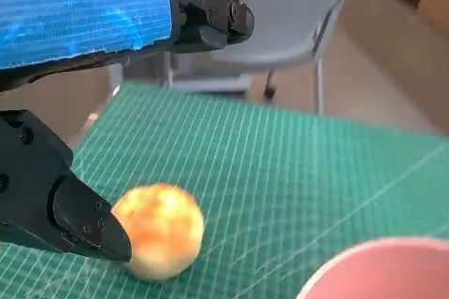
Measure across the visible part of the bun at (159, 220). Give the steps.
Actual span ≈ 7.4 cm
Opposite edges: (151, 185), (172, 278)
Span in pixels = √((172 − 151)² + (278 − 185)²) = 95 px
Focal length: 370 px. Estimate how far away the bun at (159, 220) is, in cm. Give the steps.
Distance from the camera = focal length × actual span / span in pixels = 370 × 7.4 / 95 = 28.8 cm
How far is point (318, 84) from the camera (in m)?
1.202
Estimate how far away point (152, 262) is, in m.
0.268
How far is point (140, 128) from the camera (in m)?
0.438
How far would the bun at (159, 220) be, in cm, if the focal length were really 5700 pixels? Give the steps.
Distance from the camera = focal length × actual span / span in pixels = 5700 × 7.4 / 95 = 444.0 cm
